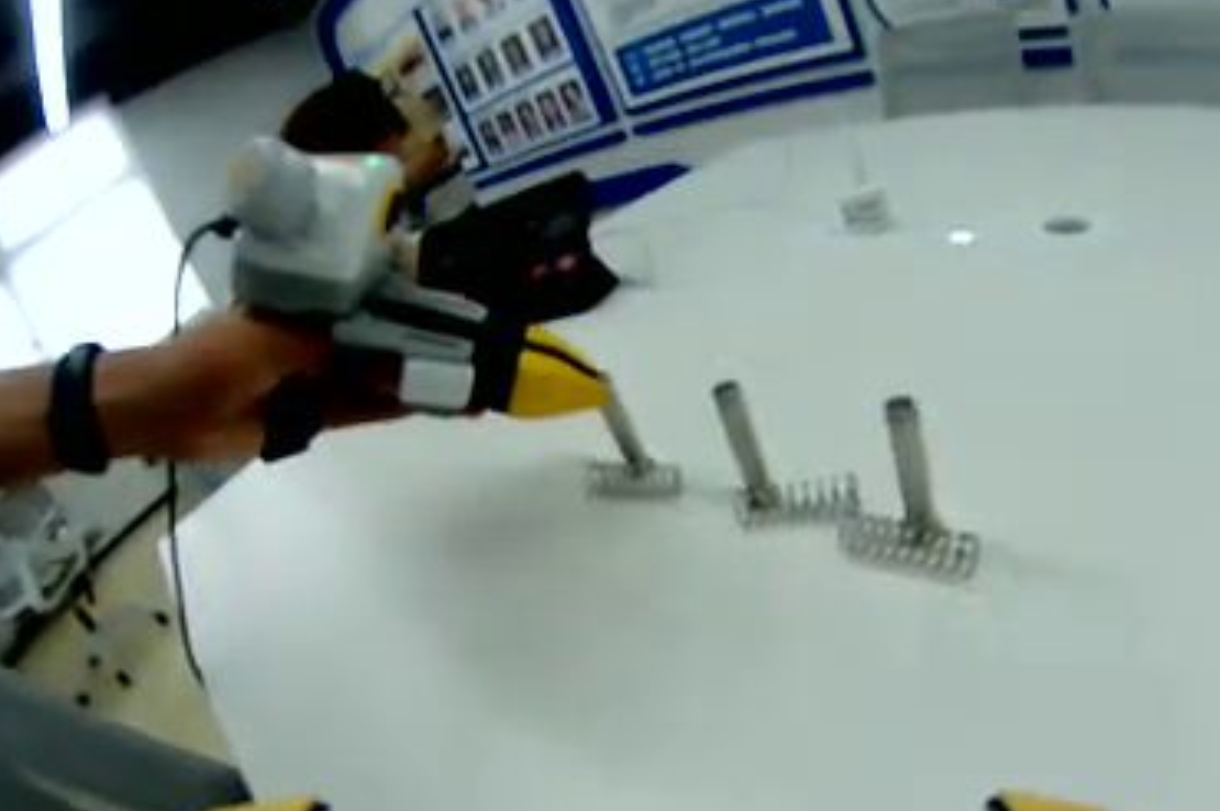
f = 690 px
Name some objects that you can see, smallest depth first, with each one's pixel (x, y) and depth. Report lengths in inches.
- black wristband: [74, 426]; 8.9 in
- metal rod: [911, 463]; 8.9 in
- metal spring: [944, 555]; 9.2 in
- metal rod: [730, 400]; 10.8 in
- metal spring: [822, 499]; 11.3 in
- metal spring: [605, 479]; 14.2 in

